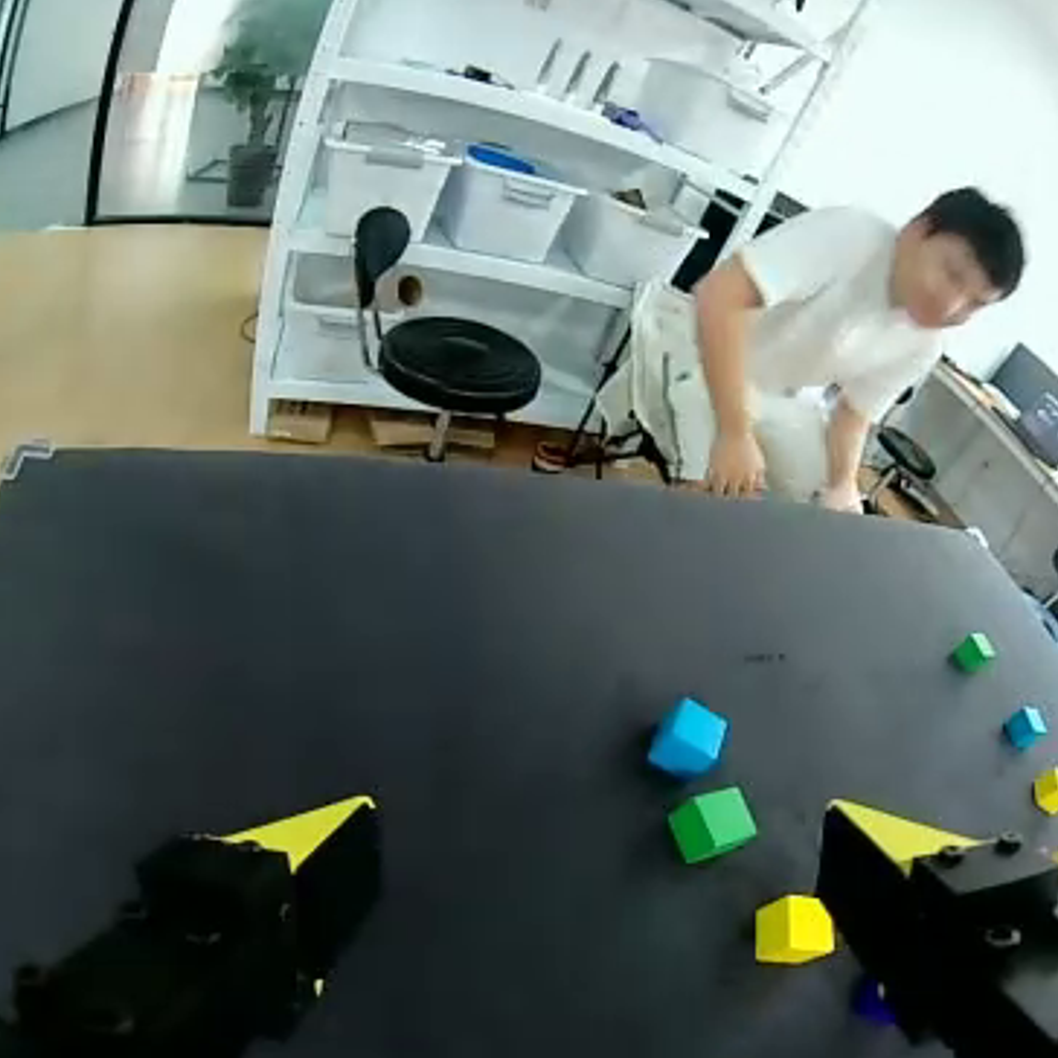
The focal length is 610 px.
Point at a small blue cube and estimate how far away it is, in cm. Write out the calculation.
Pixel: (690, 745)
Edge pixels: (672, 775), (706, 708)
Size in the image = √((706 − 672)² + (775 − 708)²) = 75 px
True size ≈ 4.3 cm
Depth = focal length × true size / size in the image = 610 × 4.3 / 75 = 35.0 cm
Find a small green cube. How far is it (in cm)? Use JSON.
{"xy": [972, 652], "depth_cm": 54.8}
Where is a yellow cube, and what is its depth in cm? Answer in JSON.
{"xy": [792, 928], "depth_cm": 26.3}
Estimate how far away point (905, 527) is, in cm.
73.8
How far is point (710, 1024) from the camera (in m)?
0.240
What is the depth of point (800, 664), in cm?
45.3
